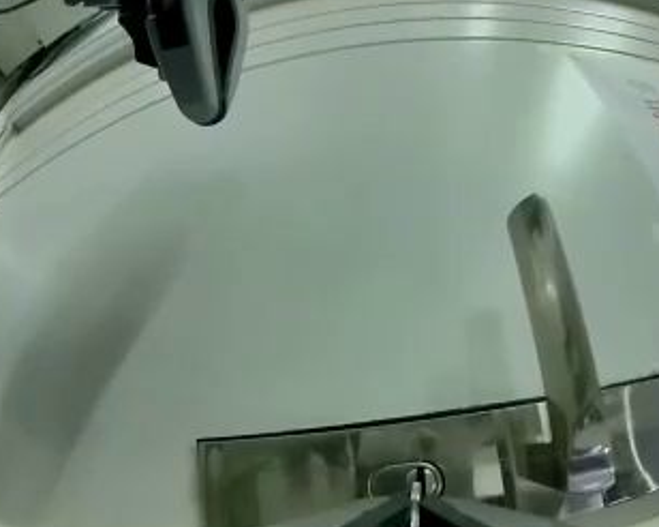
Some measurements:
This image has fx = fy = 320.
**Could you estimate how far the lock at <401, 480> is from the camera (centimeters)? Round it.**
13 centimeters.

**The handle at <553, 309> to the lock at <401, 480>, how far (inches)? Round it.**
4 inches.

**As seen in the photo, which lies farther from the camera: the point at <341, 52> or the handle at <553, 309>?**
The point at <341, 52>.

